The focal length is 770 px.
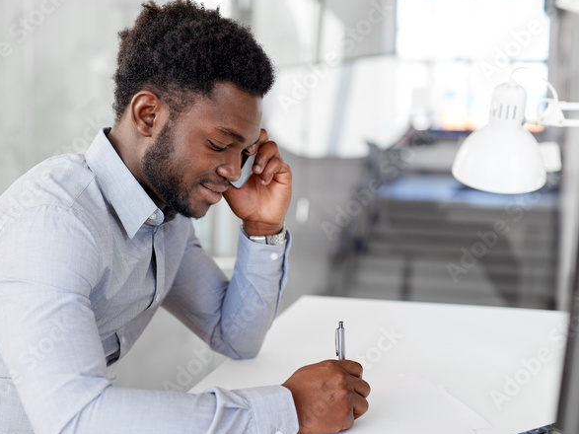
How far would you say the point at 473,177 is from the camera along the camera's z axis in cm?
132

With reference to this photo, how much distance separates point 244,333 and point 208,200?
306mm

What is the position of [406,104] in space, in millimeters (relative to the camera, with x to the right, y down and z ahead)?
(574, -553, 3808)

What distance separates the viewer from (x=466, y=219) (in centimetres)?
385

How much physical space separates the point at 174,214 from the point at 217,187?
9cm

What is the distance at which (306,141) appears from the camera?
401 cm

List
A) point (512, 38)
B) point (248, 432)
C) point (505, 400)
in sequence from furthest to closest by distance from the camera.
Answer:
point (512, 38) → point (505, 400) → point (248, 432)

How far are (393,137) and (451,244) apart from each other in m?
0.61

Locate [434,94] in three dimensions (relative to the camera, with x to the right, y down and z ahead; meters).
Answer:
(0.70, -0.59, 3.77)

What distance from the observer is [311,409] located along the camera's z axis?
1060 millimetres

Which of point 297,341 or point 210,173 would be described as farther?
point 297,341

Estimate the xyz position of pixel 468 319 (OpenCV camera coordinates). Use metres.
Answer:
(0.43, 0.24, 1.86)

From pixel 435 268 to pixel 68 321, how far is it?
3.13 m

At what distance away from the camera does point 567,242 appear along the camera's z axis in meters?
3.68

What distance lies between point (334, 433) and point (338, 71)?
3.00 metres

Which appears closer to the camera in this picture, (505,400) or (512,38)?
(505,400)

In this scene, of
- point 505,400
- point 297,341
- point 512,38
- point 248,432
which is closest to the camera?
point 248,432

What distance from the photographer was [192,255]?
5.19 feet

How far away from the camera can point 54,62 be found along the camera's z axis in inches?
155

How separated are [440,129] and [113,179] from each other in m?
2.78

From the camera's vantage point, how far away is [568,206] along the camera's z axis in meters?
3.71

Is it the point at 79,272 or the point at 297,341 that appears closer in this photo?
the point at 79,272

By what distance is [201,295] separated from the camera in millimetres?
1567
